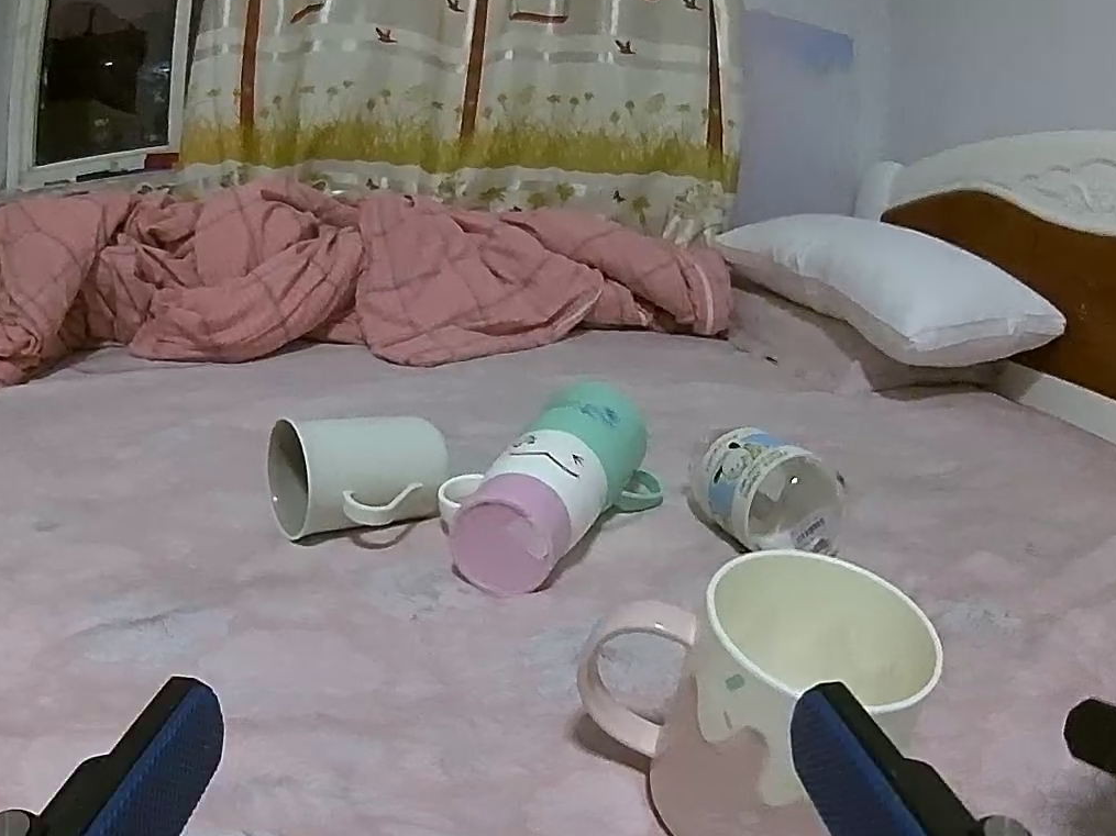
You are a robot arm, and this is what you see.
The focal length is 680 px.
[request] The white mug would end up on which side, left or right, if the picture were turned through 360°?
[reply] left
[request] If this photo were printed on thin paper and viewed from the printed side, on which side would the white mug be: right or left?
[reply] left
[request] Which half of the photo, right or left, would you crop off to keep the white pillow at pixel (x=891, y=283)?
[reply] left
